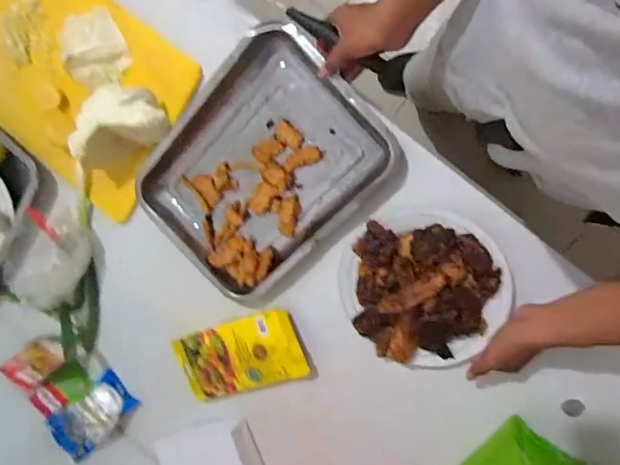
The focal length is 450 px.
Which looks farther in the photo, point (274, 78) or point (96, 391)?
point (96, 391)

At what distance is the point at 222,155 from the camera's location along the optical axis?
2.180ft

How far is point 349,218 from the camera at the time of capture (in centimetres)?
60.7

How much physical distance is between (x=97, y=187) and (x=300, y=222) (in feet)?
1.061

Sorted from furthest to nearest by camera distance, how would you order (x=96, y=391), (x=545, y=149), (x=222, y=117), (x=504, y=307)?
(x=96, y=391) → (x=222, y=117) → (x=504, y=307) → (x=545, y=149)

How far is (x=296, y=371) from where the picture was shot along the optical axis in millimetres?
670

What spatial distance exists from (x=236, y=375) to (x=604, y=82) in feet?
2.051

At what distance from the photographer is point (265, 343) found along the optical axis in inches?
26.65

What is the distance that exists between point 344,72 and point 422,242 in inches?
9.15

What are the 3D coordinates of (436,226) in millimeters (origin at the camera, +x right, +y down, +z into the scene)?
(163, -8, 575)

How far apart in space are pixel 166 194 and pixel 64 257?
191mm

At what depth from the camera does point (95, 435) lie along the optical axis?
2.533 feet

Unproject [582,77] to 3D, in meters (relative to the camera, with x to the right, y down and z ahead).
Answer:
(0.142, -0.081, 0.234)

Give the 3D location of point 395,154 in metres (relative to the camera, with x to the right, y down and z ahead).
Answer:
(0.109, -0.099, 0.570)

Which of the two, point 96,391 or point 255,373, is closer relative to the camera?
point 255,373

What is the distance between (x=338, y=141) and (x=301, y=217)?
12.1 centimetres

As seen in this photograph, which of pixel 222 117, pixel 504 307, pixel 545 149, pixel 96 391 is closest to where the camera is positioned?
pixel 545 149

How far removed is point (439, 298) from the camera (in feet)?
1.856

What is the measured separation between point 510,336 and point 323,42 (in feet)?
1.316

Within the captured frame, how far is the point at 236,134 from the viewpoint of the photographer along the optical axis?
2.141 ft

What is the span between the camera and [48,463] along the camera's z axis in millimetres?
782

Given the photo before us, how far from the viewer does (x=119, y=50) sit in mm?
654

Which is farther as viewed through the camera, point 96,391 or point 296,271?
point 96,391
